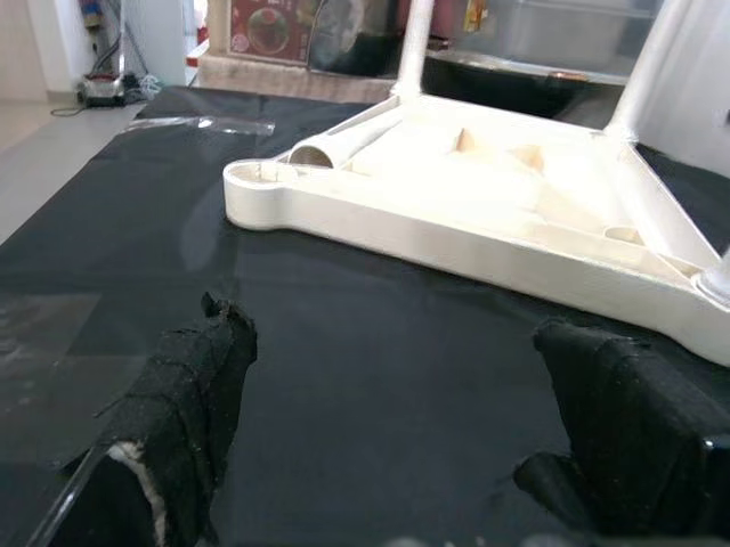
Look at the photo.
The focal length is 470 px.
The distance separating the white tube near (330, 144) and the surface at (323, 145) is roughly 11 millimetres.
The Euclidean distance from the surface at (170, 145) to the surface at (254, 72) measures 615 millimetres.
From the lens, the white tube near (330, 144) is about 398 millimetres away.
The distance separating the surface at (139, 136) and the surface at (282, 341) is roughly 354 millimetres.
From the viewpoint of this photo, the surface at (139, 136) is 478 millimetres away.
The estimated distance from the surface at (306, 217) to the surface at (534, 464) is 274 millimetres.
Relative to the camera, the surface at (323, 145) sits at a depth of 388 millimetres.
